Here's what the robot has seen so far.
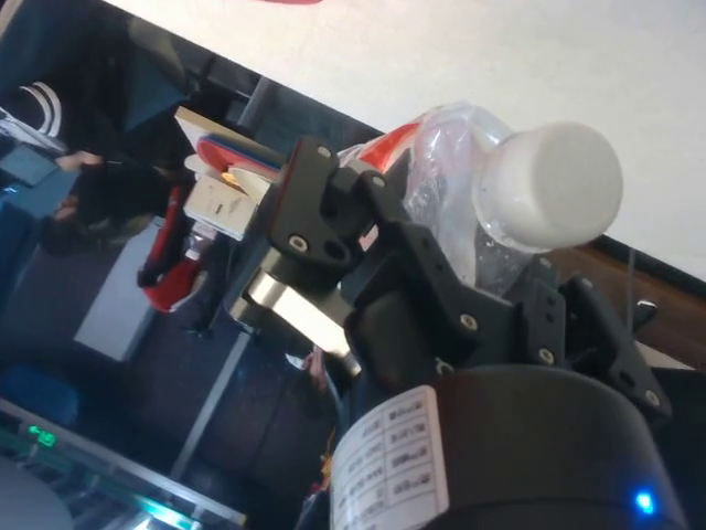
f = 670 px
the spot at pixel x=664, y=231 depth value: 0.64 m
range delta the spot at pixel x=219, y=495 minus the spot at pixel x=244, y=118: 3.29 m
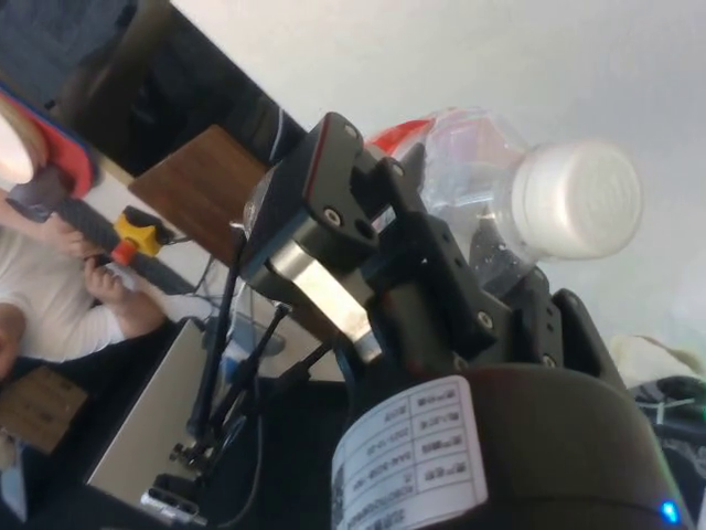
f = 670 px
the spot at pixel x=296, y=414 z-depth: 1.28 m
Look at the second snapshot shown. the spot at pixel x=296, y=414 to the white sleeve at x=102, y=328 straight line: 0.92 m
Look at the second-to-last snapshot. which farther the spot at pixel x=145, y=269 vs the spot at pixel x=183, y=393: the spot at pixel x=183, y=393
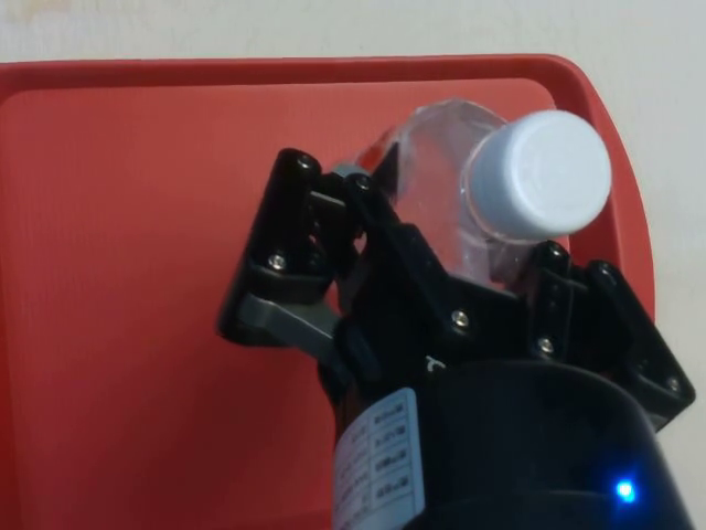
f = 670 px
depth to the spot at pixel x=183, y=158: 0.37 m
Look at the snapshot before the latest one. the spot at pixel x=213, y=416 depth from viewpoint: 1.12 m
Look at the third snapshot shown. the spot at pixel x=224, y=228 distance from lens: 0.37 m
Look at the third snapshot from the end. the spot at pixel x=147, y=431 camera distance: 4.93 m
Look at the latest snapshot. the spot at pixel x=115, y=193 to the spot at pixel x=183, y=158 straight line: 0.04 m
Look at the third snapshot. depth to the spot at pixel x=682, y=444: 0.43 m
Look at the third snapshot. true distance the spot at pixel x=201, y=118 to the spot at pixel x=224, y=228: 0.06 m
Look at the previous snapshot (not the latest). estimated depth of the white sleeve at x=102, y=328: 1.95 m
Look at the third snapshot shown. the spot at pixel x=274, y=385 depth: 0.37 m
